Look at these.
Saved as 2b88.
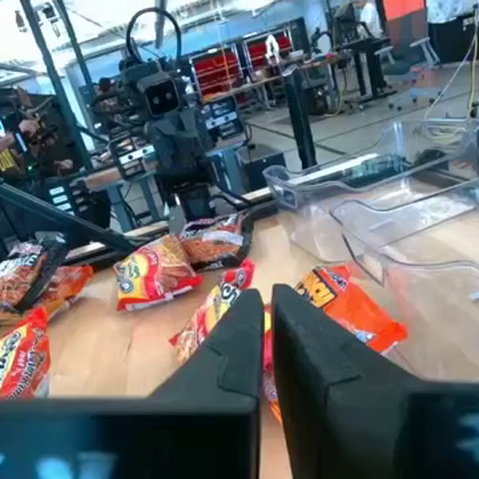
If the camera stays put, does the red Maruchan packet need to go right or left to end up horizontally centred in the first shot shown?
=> Right.
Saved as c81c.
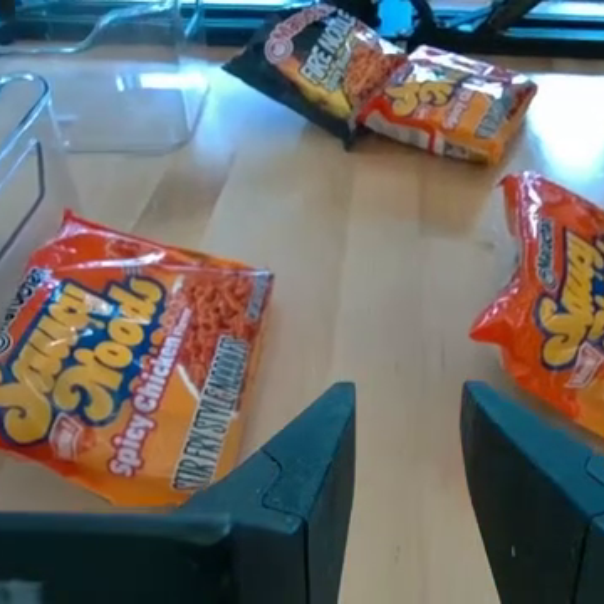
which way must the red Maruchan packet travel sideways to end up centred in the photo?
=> Left.
